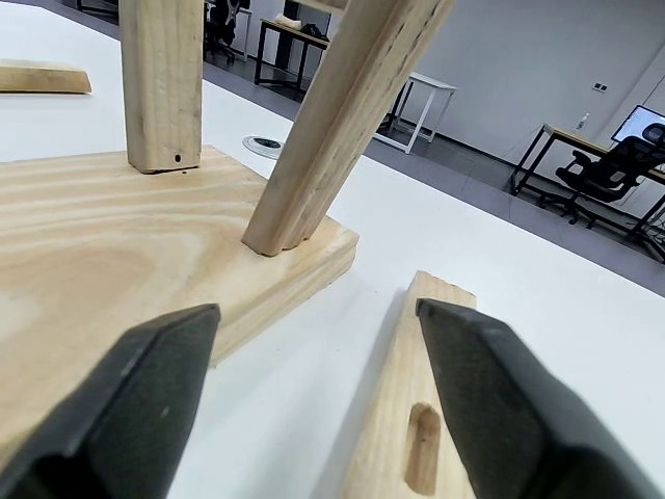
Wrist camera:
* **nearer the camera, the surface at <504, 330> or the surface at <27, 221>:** The surface at <504, 330>.
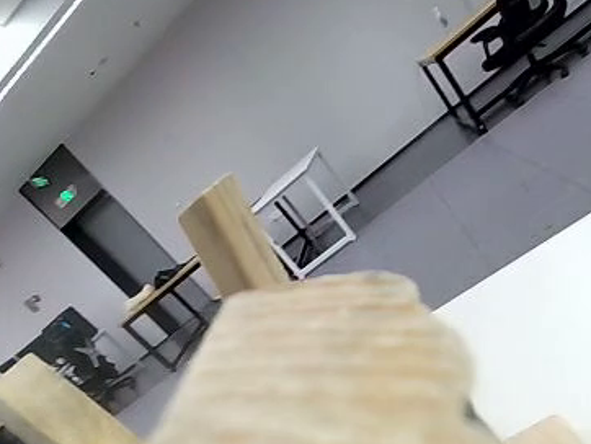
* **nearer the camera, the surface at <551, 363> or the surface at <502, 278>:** The surface at <551, 363>.
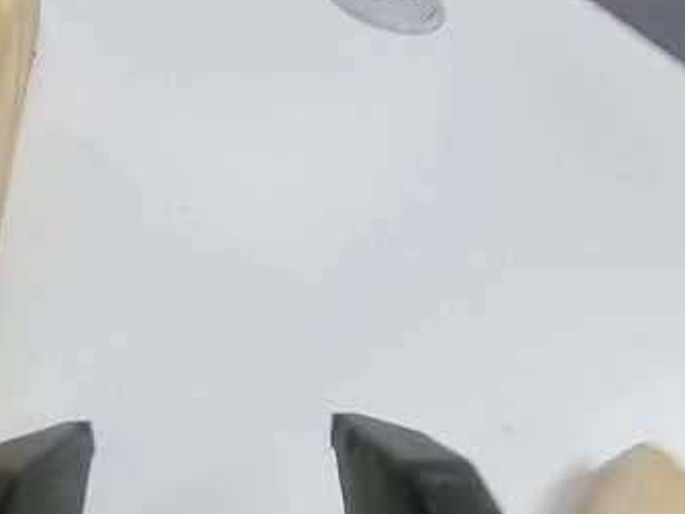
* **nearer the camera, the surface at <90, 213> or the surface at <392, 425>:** The surface at <392, 425>.
